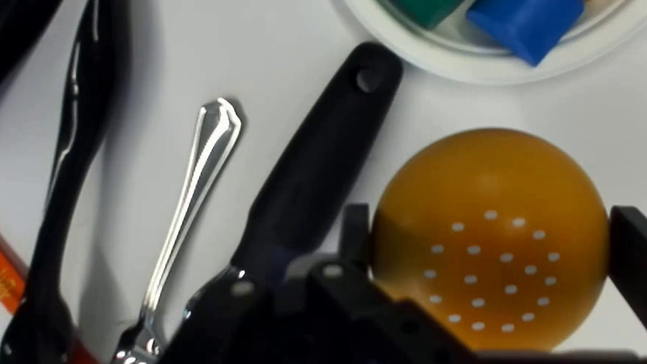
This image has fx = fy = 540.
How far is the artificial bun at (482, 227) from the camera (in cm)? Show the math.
Physical size: about 7.0 cm
Edges: (397, 172), (596, 301)
Apparent size = sqrt((596 - 397)^2 + (301 - 172)^2) = 237 px
Depth = focal length * physical size / apparent size = 540 * 7.0 / 237 = 15.9 cm
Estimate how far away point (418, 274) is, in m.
0.158
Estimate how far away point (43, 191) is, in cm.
28.0
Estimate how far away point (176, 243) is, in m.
0.271
